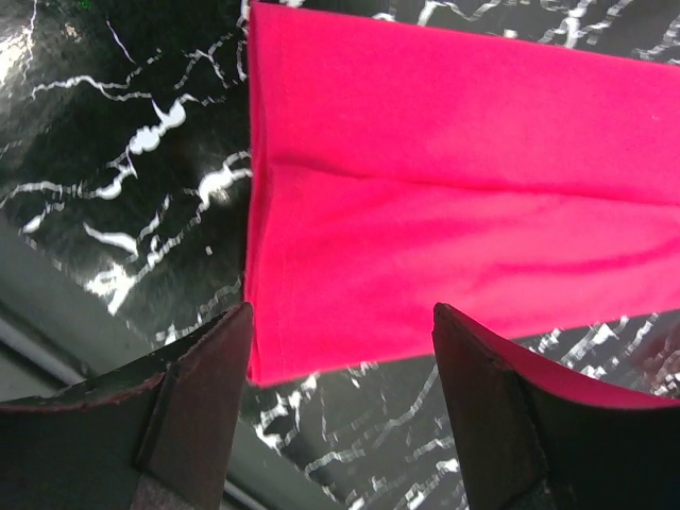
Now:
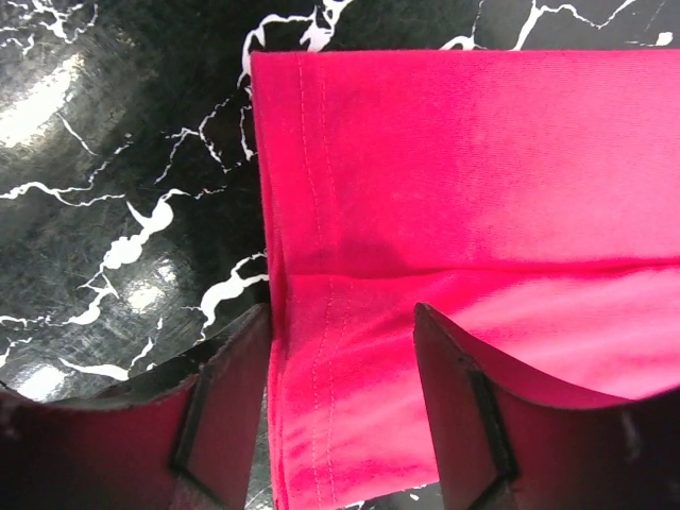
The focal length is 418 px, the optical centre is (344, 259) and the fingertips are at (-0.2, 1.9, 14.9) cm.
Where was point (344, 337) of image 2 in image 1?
[308, 219]
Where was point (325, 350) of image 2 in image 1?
[293, 229]
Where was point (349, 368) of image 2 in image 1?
[307, 246]
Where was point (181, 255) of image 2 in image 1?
[187, 147]
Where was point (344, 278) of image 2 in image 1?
[308, 172]
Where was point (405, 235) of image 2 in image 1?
[348, 145]
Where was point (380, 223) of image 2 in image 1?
[332, 134]
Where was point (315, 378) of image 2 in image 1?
[284, 252]
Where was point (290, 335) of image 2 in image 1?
[268, 213]
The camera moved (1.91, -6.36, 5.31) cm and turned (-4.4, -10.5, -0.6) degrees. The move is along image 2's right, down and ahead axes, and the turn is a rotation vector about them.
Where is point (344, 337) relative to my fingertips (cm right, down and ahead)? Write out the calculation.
Match in image 1: (308, 219)
Lens distortion: small
Corrected for the turn = (308, 219) rotated by (4.4, 10.5, 0.6) degrees = (385, 186)
Parallax in y = 186 - 337 = -151 px
Pixels from centre = 186 - 259 = -73 px
Depth = (focal length * move down - pixels from centre * move ahead) / parallax = (418 * (-6.36) - (-73) * 5.31) / (-151) = (-2658.48 - (-387.63)) / (-151) = -2270.85 / (-151) = 15.0 cm
Right of the camera = (x - centre x) * depth / focal length = (344 - 344) * 15.0 / 418 = 0.0 cm
Down from the camera = (y - centre y) * depth / focal length = (337 - 259) * 15.0 / 418 = 2.8 cm
From the fingertips = (right, down, depth) - fingertips = (0.0, 2.8, 15.0) - (-0.2, 1.9, 14.9) = (0.2, 0.9, 0.1) cm
Between the fingers? yes
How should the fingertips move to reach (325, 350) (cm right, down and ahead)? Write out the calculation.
Match in image 1: (293, 229)
Lens distortion: small
Corrected for the turn = (293, 229) rotated by (4.4, 10.5, 0.6) degrees = (370, 197)
Parallax in y = 197 - 350 = -153 px
Pixels from centre = 197 - 259 = -62 px
Depth = (focal length * move down - pixels from centre * move ahead) / parallax = (418 * (-6.36) - (-62) * 5.31) / (-153) = (-2658.48 - (-329.22)) / (-153) = -2329.26 / (-153) = 15.2 cm
Right of the camera = (x - centre x) * depth / focal length = (325 - 344) * 15.2 / 418 = -0.7 cm
Down from the camera = (y - centre y) * depth / focal length = (350 - 259) * 15.2 / 418 = 3.3 cm
From the fingertips = (right, down, depth) - fingertips = (-0.7, 3.3, 15.2) - (-0.2, 1.9, 14.9) = (-0.5, 1.4, 0.3) cm
Between the fingers? maybe
